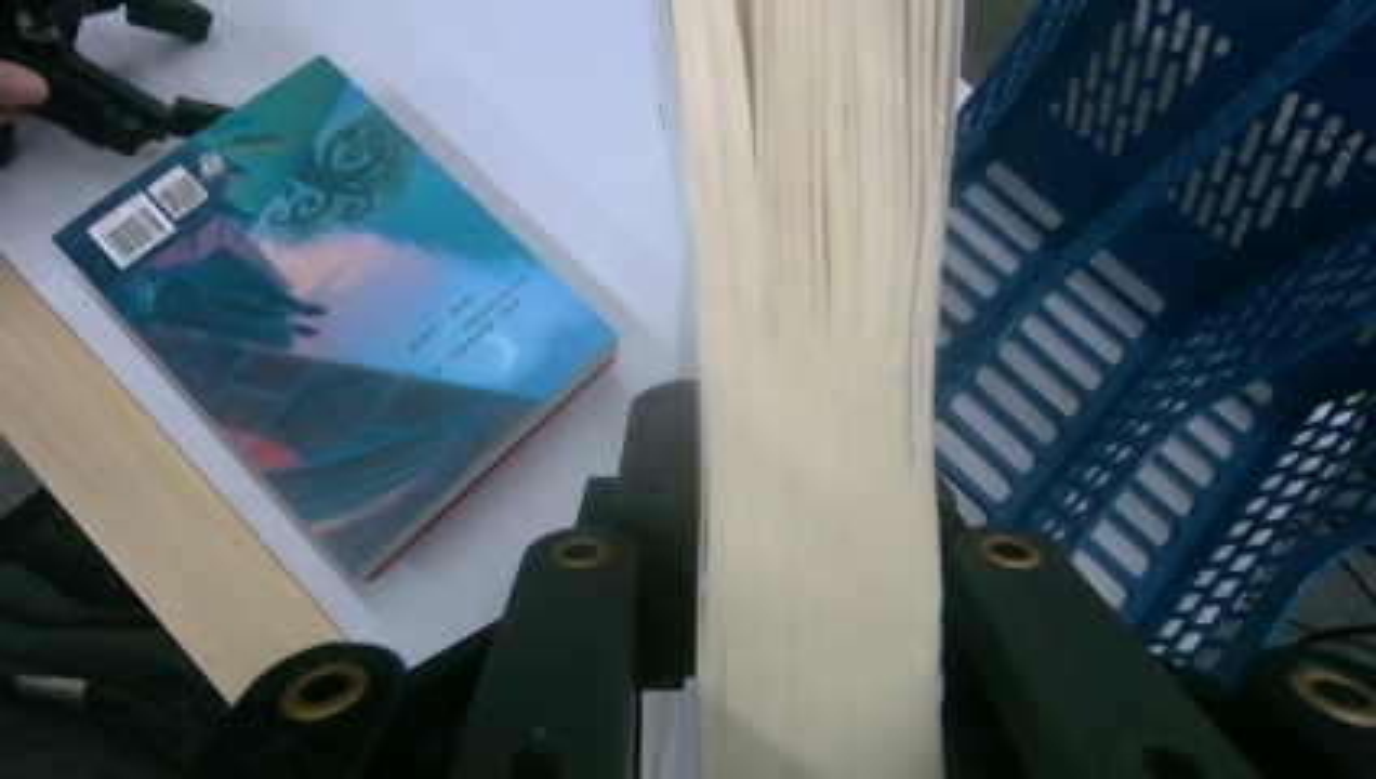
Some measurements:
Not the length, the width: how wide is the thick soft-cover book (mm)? 168
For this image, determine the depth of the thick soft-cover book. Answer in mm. 348
